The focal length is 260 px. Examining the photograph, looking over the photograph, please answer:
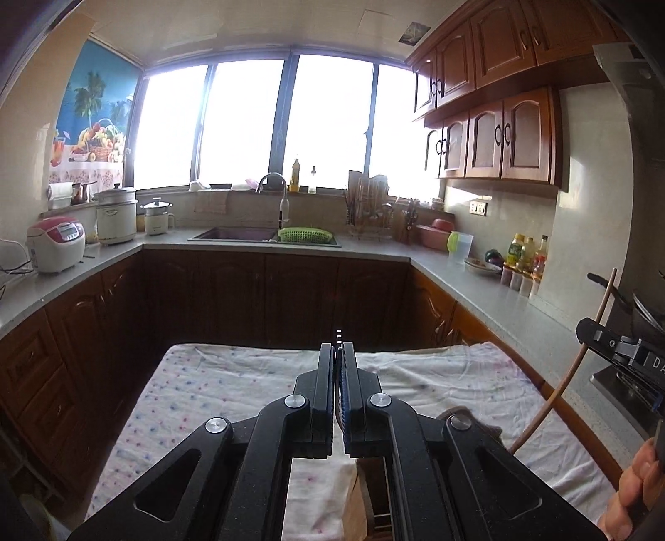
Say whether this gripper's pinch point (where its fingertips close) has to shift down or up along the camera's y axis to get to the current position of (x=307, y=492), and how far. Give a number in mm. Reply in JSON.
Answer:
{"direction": "down", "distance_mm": 202}

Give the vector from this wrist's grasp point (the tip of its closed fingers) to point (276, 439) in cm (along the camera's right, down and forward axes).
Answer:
(-1.6, 0.7, -7.1)

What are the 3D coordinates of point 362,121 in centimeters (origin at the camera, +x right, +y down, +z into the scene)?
(18.8, -115.2, 154.7)

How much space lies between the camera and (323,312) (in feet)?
4.192

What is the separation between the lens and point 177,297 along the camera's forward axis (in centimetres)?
118.2

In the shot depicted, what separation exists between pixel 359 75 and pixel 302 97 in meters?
0.460

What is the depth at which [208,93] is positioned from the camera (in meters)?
1.388

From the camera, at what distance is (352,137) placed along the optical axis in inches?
62.25

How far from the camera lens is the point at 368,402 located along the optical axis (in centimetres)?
7.9

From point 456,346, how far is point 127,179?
2430 mm

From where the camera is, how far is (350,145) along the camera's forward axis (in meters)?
1.600

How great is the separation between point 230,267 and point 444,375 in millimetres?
1050

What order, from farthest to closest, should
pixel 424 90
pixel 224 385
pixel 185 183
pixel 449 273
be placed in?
pixel 185 183 > pixel 424 90 > pixel 449 273 > pixel 224 385

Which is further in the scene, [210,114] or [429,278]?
[210,114]

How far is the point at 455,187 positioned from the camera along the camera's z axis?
1.608m

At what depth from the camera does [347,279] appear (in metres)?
1.236

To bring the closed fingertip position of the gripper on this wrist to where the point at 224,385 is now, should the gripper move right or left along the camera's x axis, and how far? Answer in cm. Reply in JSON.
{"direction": "left", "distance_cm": 18.3}

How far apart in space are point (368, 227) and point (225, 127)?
130.1 centimetres

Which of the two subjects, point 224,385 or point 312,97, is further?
point 312,97

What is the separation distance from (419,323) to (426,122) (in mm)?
1359

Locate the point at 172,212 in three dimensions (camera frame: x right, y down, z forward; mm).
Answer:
(-1184, -527, 1550)

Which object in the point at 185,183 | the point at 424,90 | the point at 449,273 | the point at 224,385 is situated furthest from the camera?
the point at 185,183

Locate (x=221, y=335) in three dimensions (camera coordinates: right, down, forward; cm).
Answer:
(-61.2, 27.1, 127.0)

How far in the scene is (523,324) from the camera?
23.72 inches

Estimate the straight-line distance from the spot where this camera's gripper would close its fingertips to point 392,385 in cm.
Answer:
33.7

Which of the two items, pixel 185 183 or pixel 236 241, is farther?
pixel 185 183

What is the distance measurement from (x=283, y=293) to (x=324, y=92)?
1453 mm
